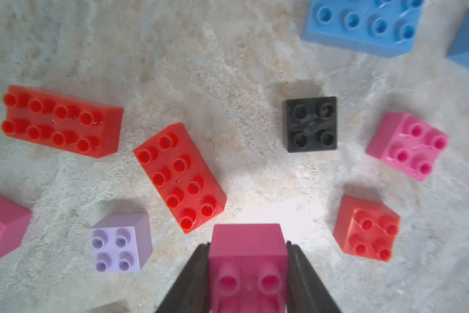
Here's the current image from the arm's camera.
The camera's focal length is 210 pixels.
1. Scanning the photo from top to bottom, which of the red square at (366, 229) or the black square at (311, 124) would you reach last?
The red square
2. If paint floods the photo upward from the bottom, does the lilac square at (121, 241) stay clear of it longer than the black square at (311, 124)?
No
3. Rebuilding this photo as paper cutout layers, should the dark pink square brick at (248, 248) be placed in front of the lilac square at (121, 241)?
Yes
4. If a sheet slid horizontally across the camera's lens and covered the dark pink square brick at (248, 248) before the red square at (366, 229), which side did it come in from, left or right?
Left
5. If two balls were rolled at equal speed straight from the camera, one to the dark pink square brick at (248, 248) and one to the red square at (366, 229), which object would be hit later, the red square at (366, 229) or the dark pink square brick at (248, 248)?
The red square
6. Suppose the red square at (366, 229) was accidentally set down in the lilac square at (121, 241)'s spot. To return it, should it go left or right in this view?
Right
